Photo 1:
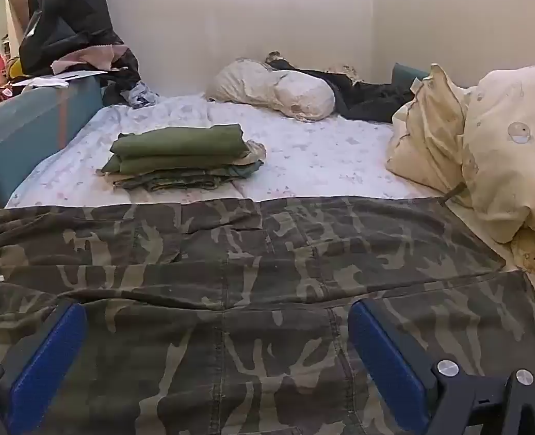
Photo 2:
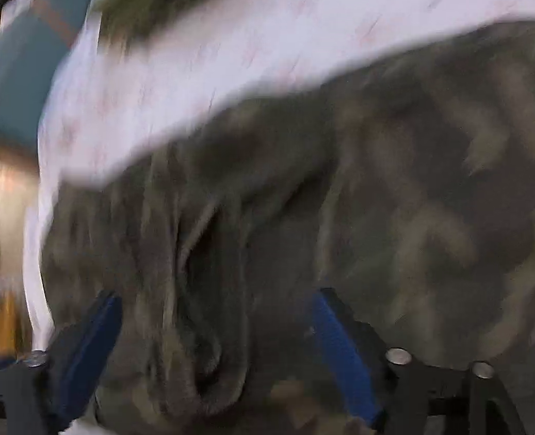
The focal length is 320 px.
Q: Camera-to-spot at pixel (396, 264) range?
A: roughly 162 millimetres
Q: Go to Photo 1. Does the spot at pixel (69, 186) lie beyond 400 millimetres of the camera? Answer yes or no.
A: yes
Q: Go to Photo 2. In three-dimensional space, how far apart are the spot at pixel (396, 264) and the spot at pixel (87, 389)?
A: roughly 153 millimetres
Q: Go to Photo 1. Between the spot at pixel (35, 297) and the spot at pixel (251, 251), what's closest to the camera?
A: the spot at pixel (35, 297)
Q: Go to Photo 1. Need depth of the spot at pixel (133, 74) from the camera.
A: roughly 1196 millimetres
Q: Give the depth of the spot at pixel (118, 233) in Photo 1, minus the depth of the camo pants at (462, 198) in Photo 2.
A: 308 millimetres
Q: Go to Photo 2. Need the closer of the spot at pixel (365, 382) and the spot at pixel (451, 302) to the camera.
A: the spot at pixel (365, 382)
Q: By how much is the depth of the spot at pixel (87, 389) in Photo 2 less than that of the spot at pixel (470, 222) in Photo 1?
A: 475 millimetres
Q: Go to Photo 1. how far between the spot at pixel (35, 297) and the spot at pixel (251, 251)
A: roughly 308 millimetres
